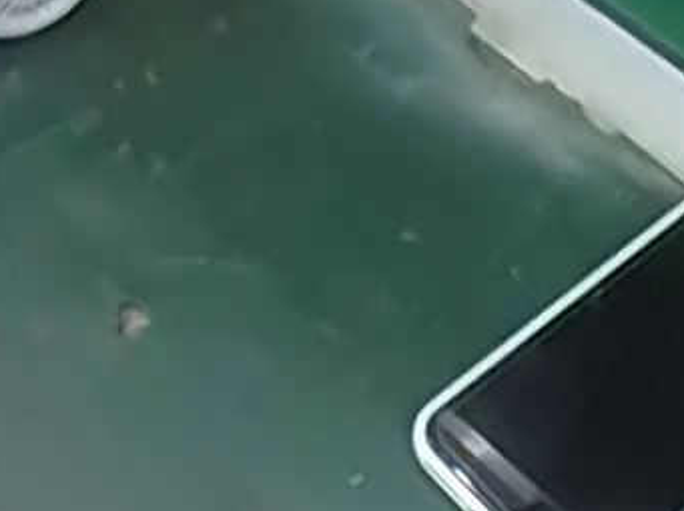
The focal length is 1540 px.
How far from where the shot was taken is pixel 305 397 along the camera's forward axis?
1.516ft

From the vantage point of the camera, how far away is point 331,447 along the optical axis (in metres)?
0.454

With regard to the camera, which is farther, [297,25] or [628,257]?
[297,25]

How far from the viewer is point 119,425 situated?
1.495ft

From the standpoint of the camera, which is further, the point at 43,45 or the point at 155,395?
the point at 43,45

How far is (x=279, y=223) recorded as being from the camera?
49.9 centimetres

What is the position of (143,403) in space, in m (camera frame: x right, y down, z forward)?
(-0.059, 0.044, 0.459)

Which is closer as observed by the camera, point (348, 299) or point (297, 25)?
point (348, 299)

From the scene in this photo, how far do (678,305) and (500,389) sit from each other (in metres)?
0.060

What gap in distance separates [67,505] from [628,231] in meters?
0.192

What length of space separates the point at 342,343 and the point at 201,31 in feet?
0.434

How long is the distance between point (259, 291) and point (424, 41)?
11.4cm

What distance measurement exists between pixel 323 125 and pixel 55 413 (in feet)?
0.437

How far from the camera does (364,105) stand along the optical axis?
0.518 metres

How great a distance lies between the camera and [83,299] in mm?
478

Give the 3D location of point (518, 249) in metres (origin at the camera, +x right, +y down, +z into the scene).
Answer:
(0.055, -0.002, 0.488)

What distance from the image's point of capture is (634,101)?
0.518 metres

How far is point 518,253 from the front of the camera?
48.8cm

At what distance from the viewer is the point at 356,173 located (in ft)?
1.661

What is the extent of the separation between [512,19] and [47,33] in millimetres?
163

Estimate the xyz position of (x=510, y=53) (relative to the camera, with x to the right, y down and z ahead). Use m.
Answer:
(0.058, -0.070, 0.530)
